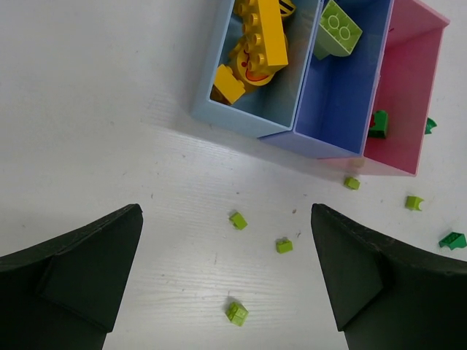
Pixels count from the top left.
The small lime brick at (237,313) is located 18.0 centimetres from the end effector's fingertips.
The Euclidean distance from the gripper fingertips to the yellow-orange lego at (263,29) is 15.9 centimetres.
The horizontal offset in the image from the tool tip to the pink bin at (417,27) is 20.2 centimetres to the right.
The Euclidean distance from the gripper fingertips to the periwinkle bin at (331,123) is 20.4 centimetres.
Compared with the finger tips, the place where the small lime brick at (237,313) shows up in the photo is lower.
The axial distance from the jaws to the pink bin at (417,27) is 23.5 centimetres.
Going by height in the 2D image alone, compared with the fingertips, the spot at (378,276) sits lower.
